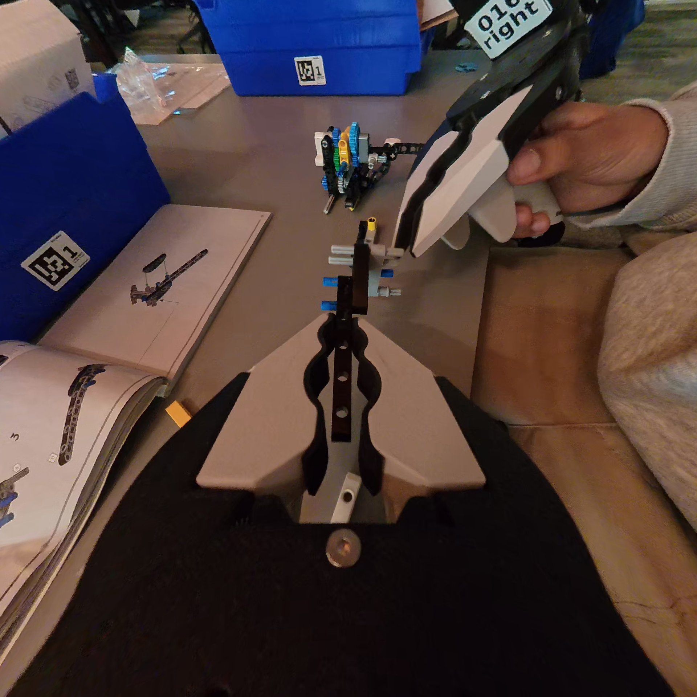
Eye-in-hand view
Which is nearer to us in this shot, the booklet at x=55, y=427 or the bins at x=320, y=42? Answer: booklet
the dark brown beam at x=342, y=383 vs the small model at x=349, y=162, which is further away Answer: small model
What's farther from the viewpoint: the spot at pixel x=176, y=282 or the spot at pixel x=344, y=586? Answer: spot at pixel x=176, y=282
Tell me how far it is between the booklet at x=55, y=427 and the dark brown beam at x=342, y=383. I need it in centimetres. Digits only. Answer: 17.6
